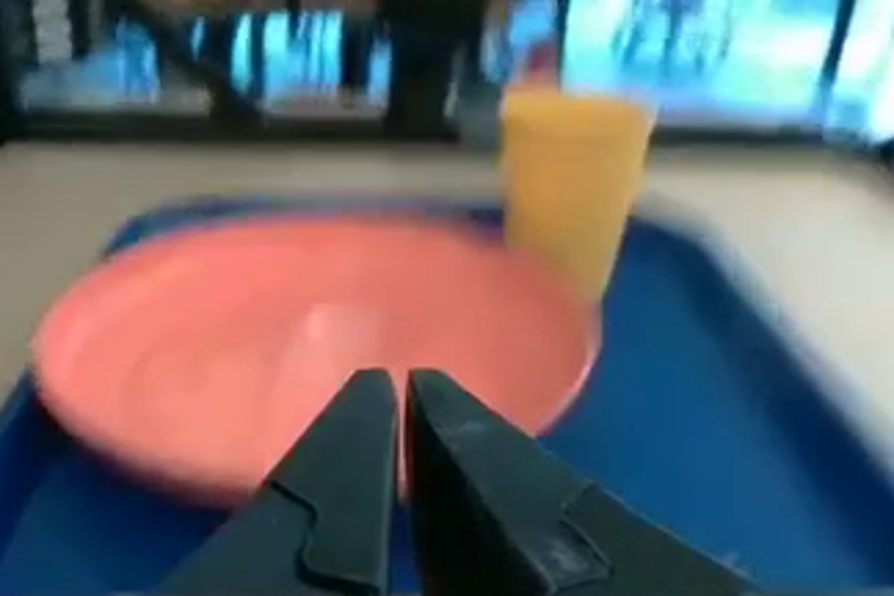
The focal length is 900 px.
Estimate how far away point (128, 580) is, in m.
0.323
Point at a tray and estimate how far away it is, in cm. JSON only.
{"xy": [707, 431], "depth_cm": 40.3}
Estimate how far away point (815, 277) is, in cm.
55.1
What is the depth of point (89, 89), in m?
0.842
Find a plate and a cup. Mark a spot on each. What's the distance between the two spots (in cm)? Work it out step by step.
Plate: pixel (205, 340), depth: about 46.1 cm
Cup: pixel (572, 133), depth: about 46.1 cm
Offset across the image: about 21.7 cm
Depth offset = 46.1 - 46.1 = 0.0 cm
Total distance = sqrt(offset across the image^2 + depth offset^2) = sqrt(21.7^2 + 0.0^2) = 21.7 cm
